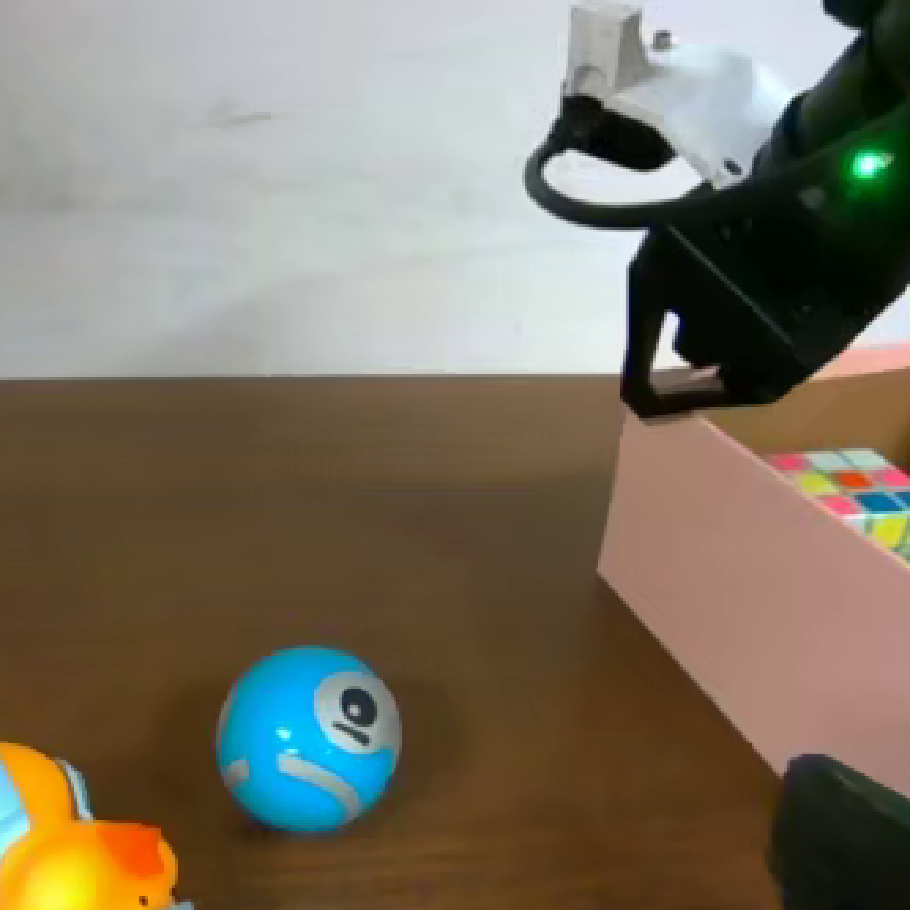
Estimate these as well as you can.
If you pan a magnifier downward starting at the photo's top edge, which of the blue ball or the multicoloured cube at (853, 479) does it pass over first?
The multicoloured cube
To crop this photo so the multicoloured cube at (853, 479) is cut out but the blue ball stays in, which side should be trimmed: left or right?
Right
For which would a laser rangefinder at the camera measure a shorter light flight time: the blue ball or the multicoloured cube at (853, 479)?
The blue ball
Drawing a vertical line through the blue ball, how many of the multicoloured cube at (853, 479) and the blue ball lie strictly to its left in the picture: none or one?
None
If a banner gradually covered the image from the bottom up, which of the multicoloured cube at (853, 479) or the blue ball would be hidden first?
The blue ball
If someone wrongly assumed the blue ball and the multicoloured cube at (853, 479) were equally far from the camera, would they underestimate or overestimate how big the blue ball is compared with the multicoloured cube at (853, 479)?
Overestimate
